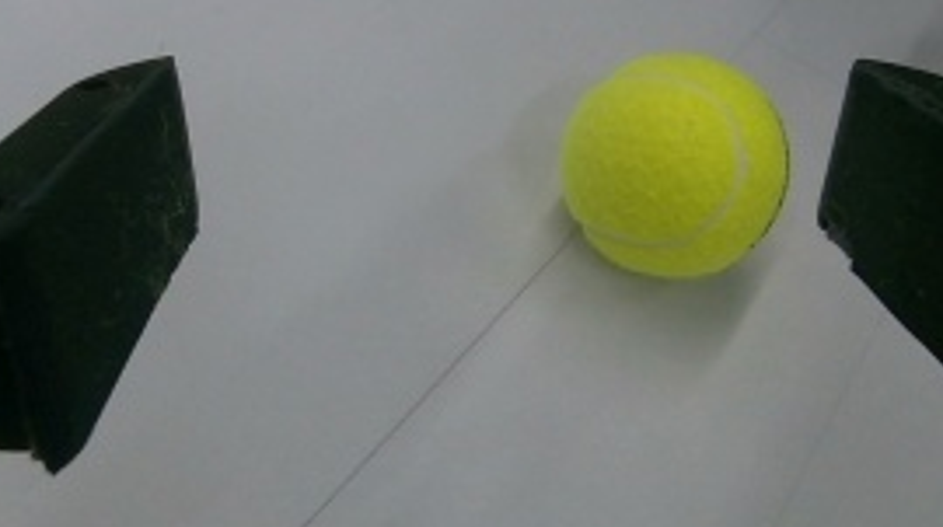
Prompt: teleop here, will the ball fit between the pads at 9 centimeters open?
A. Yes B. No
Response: A. Yes

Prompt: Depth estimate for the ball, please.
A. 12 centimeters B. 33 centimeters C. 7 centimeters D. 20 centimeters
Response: D. 20 centimeters

